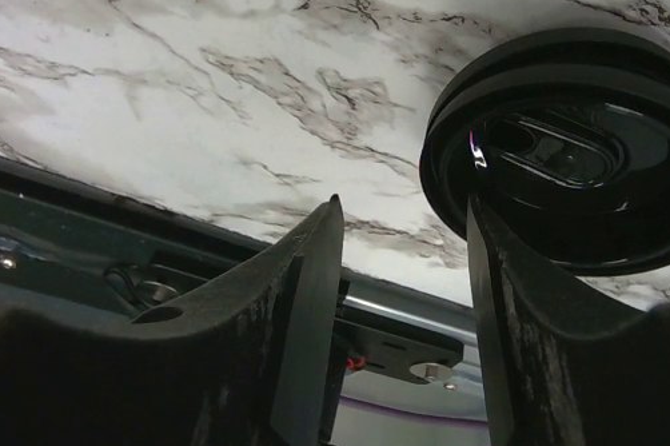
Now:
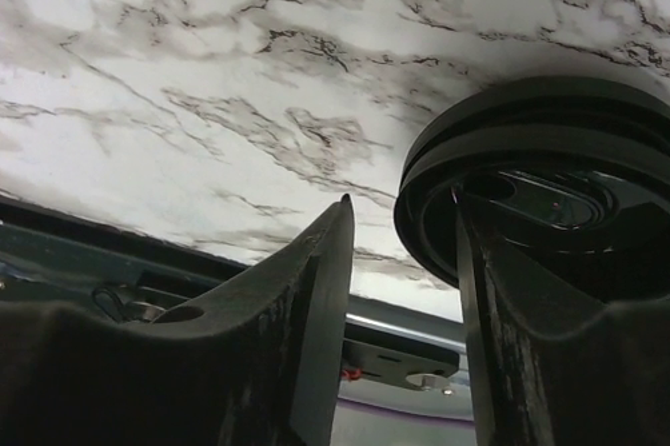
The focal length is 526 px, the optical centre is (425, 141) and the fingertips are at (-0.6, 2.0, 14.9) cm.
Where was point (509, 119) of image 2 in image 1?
[532, 65]
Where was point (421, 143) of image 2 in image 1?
[443, 97]
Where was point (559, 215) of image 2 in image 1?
[572, 169]
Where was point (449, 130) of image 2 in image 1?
[470, 78]
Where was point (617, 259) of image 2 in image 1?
[627, 214]
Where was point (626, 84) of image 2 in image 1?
[639, 37]
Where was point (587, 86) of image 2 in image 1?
[603, 35]
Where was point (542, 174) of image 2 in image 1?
[558, 122]
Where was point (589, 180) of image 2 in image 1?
[603, 132]
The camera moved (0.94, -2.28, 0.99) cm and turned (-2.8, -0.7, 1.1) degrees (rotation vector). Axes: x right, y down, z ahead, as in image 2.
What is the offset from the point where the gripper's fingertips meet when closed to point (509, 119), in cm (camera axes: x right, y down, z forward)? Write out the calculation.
In image 1: (532, 65)
Lens distortion: small
Corrected for the turn = (532, 65) rotated by (2.8, 0.7, -1.1) degrees = (538, 36)
Shift in y = 36 - 119 = -83 px
Pixels from centre = 36 - 141 = -105 px
Depth = (focal length · move down - pixels from centre · move ahead) / shift = (526 · (-2.28) - (-105) · 0.99) / (-83) = (-1199.28 - (-103.95)) / (-83) = -1095.33 / (-83) = 13.2 cm
Right of the camera = (x - centre x) · depth / focal length = (509 - 425) · 13.2 / 526 = 2.1 cm
Down from the camera = (y - centre y) · depth / focal length = (119 - 141) · 13.2 / 526 = -0.6 cm
Offset = (right, down, depth) - fingertips = (2.1, -0.6, 13.2) - (-0.6, 2.0, 14.9) = (2.7, -2.6, -1.7) cm
Between the fingers? no
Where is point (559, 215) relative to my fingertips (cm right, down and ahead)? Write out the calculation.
In image 1: (572, 169)
Lens distortion: small
Corrected for the turn = (572, 169) rotated by (2.8, 0.7, -1.1) degrees = (579, 140)
Shift in y = 140 - 215 = -75 px
Pixels from centre = 140 - 141 = -1 px
Depth = (focal length · move down - pixels from centre · move ahead) / shift = (526 · (-2.28) - (-1) · 0.99) / (-75) = (-1199.28 - (-0.99)) / (-75) = -1198.29 / (-75) = 16.0 cm
Right of the camera = (x - centre x) · depth / focal length = (559 - 425) · 16.0 / 526 = 4.1 cm
Down from the camera = (y - centre y) · depth / focal length = (215 - 141) · 16.0 / 526 = 2.3 cm
Offset = (right, down, depth) - fingertips = (4.1, 2.3, 16.0) - (-0.6, 2.0, 14.9) = (4.7, 0.3, 1.1) cm
Between the fingers? maybe
